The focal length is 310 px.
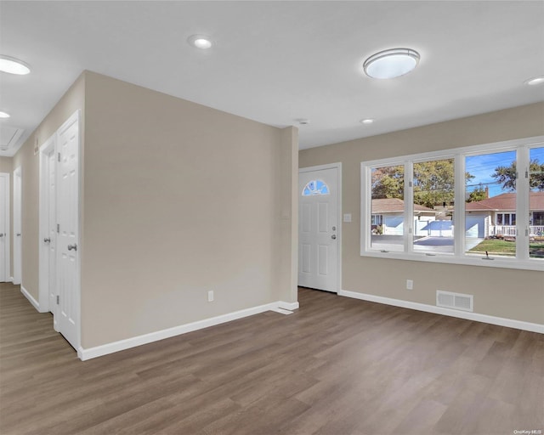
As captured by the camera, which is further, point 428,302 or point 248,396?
point 428,302

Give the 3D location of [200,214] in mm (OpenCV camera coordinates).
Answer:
(-819, -34, 3562)

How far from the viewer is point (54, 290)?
3646 mm

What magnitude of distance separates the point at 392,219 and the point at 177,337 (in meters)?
3.42

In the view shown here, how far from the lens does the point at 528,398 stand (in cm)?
218

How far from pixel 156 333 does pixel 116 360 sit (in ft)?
1.65

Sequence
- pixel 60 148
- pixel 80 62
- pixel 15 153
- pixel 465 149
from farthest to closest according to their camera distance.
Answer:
pixel 15 153
pixel 465 149
pixel 60 148
pixel 80 62

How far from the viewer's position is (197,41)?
230cm

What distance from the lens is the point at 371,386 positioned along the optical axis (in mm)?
2334

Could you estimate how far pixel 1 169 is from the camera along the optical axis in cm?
608

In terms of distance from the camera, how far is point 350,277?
16.8 ft

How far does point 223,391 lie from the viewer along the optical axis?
228 cm

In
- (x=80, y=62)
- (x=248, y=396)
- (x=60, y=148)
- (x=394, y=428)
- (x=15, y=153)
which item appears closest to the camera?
(x=394, y=428)

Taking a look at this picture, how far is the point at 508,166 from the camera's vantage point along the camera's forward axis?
376 cm

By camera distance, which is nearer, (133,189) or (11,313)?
(133,189)

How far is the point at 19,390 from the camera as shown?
226cm

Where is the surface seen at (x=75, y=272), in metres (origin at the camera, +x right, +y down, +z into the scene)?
(-1.83, 0.51, 2.90)

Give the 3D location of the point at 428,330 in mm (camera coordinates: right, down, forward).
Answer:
(1787, 1283, 3562)

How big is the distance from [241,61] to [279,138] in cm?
195

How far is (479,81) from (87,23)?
130 inches

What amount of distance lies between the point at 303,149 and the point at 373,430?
469cm

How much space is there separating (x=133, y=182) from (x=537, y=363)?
4.00 m

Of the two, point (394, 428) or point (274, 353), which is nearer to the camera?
point (394, 428)
